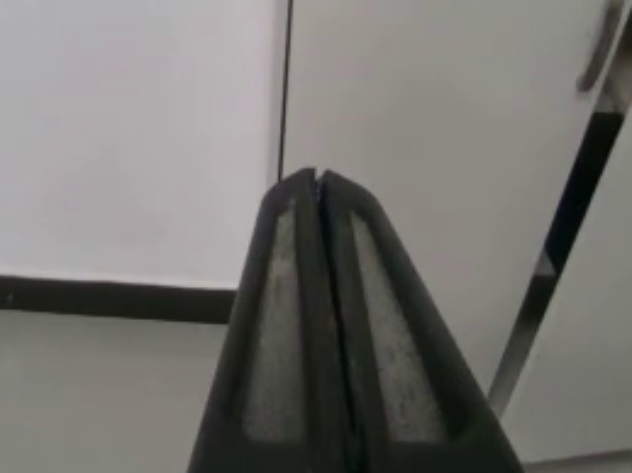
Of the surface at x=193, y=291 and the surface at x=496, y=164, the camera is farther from the surface at x=193, y=291.
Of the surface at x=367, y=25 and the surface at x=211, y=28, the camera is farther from the surface at x=211, y=28.
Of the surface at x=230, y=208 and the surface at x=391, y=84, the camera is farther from the surface at x=230, y=208.
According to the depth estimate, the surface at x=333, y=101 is 63.2 cm from the camera.
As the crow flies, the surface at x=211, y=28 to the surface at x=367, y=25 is 36.0 cm.
